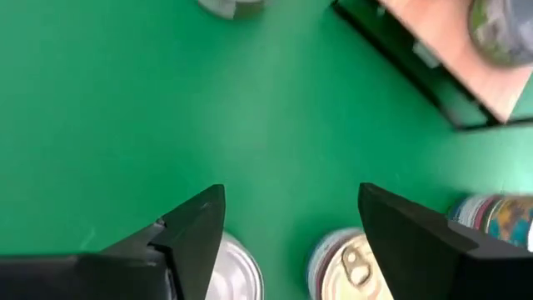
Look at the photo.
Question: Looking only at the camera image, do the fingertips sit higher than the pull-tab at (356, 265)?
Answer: yes

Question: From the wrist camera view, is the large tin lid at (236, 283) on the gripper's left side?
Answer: yes

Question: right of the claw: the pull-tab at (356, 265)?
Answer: yes

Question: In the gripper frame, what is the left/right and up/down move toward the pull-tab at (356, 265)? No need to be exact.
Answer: 6 cm right, 10 cm down

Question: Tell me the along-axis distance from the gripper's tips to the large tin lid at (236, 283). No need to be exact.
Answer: 5 cm

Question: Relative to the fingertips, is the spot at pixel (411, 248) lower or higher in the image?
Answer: lower

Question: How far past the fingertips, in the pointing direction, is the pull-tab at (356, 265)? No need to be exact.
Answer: 6 cm

